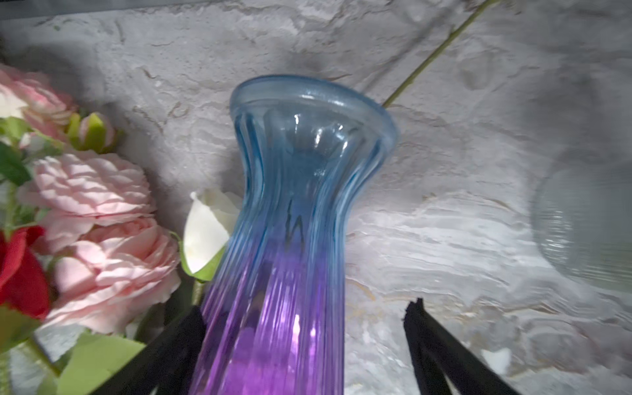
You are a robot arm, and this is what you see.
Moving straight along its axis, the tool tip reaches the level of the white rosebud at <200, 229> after 5.6 cm.
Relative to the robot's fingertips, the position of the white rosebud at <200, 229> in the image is higher.
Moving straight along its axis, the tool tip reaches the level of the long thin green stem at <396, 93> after 14.6 cm.
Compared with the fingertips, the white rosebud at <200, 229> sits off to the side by 6.5 cm to the left.
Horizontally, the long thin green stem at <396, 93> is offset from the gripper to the right.
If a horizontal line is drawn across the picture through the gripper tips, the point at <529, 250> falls above it.
